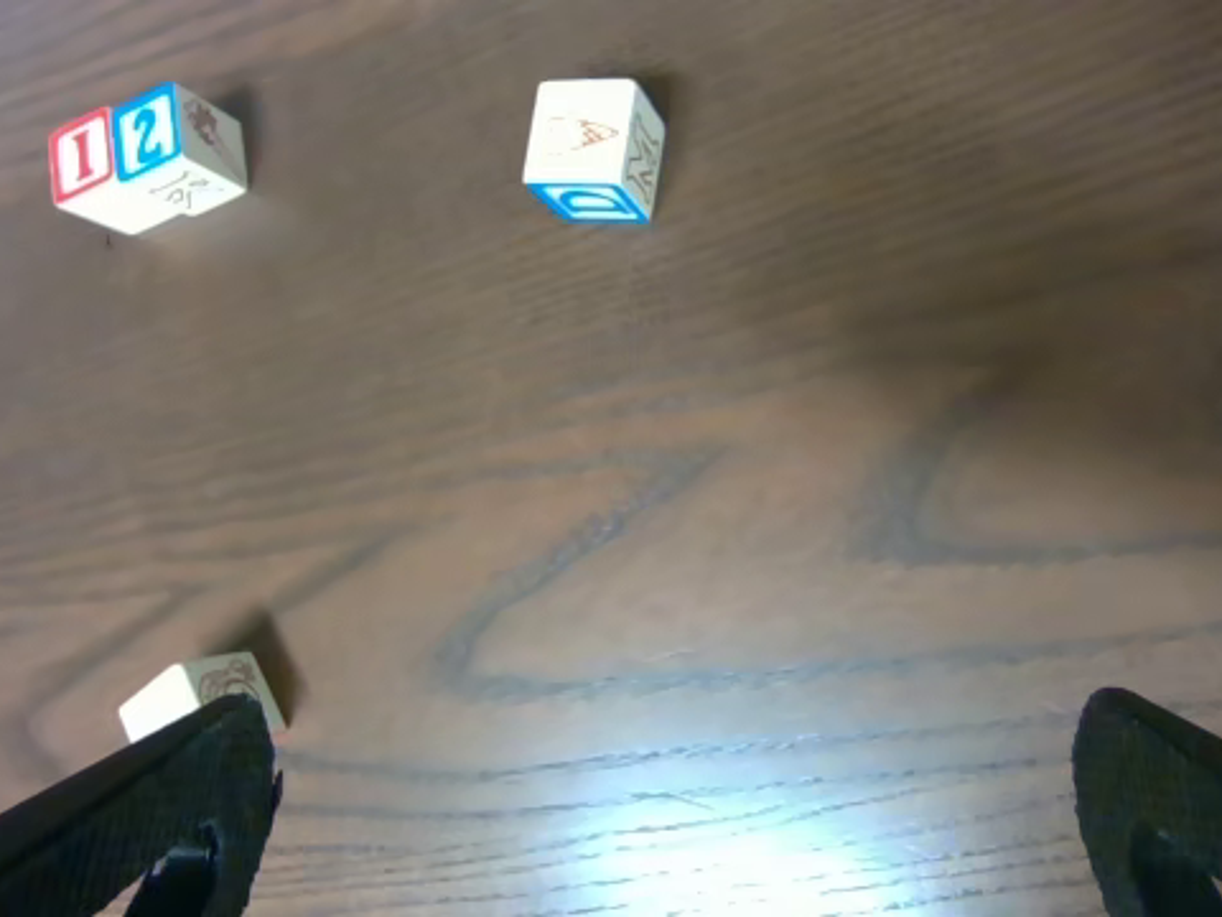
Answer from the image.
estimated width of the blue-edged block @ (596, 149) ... 39 mm
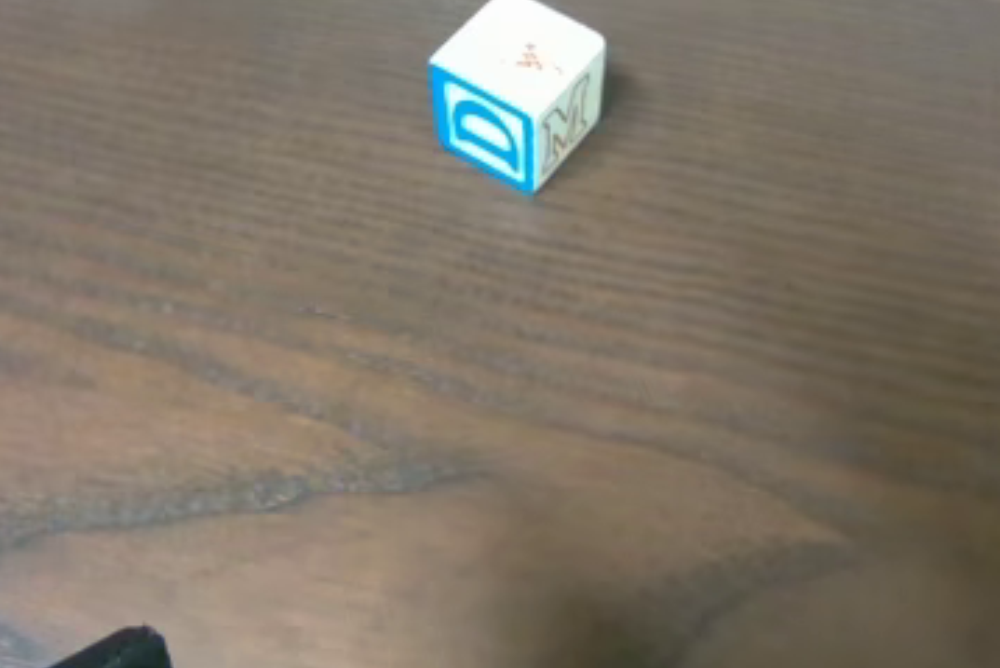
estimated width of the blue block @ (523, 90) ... 42 mm
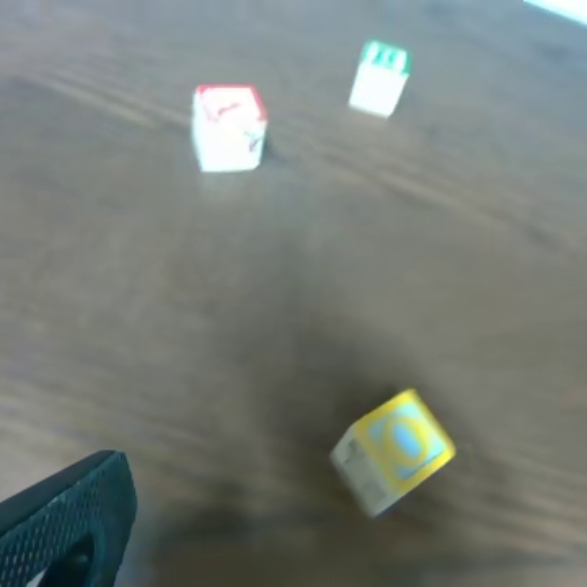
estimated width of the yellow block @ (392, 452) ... 31 mm
